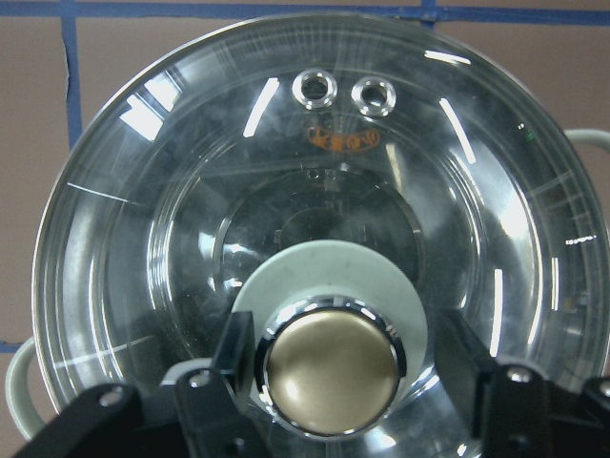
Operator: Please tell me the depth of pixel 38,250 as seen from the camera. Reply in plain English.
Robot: It's roughly 17.4 centimetres from the lens.
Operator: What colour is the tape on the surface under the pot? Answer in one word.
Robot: Blue
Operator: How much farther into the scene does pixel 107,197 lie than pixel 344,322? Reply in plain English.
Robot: By about 6.5 centimetres.
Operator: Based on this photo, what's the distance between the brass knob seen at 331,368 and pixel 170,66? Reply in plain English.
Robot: Approximately 14.1 centimetres.
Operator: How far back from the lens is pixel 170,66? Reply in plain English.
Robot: 19.0 centimetres, roughly.
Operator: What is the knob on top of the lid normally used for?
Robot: Lifting the lid
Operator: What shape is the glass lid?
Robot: The glass lid is round.
